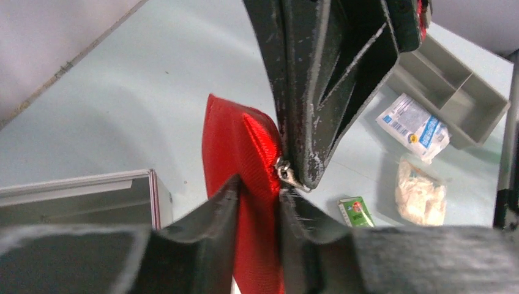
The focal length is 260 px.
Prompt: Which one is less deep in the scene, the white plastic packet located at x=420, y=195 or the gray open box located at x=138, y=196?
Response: The gray open box.

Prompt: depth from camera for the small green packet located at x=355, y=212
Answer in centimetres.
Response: 37.3 cm.

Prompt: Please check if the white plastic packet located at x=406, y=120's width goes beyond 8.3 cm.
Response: Yes.

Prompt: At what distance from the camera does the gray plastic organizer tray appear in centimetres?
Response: 50.5 cm.

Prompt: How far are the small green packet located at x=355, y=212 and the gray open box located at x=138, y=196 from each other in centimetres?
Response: 28.7 cm.

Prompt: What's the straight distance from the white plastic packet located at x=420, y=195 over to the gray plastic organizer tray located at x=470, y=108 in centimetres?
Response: 24.3 cm.

